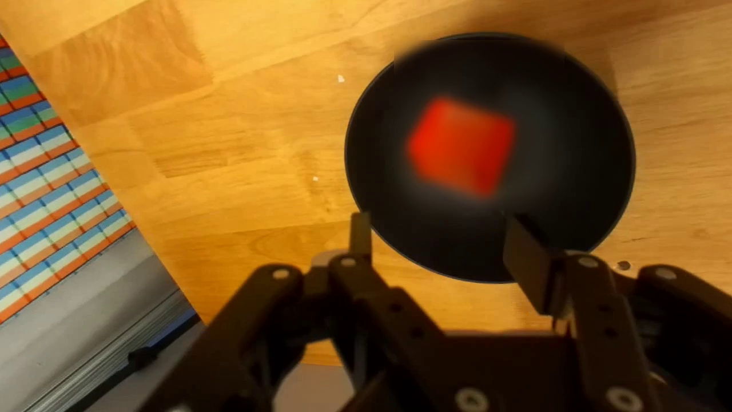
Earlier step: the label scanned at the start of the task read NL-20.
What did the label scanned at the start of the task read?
NL-20
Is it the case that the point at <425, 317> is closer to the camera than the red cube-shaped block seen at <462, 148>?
yes
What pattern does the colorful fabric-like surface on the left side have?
It has rows of small multicolored blocks or stripes in colors such as blue, white, orange and green.
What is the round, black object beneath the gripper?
It looks like a black bowl or shallow dish.
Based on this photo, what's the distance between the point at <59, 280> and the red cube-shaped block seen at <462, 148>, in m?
0.734 m
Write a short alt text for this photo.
A robot gripper reaches toward a blurry red block in a round black dish on a wooden surface.
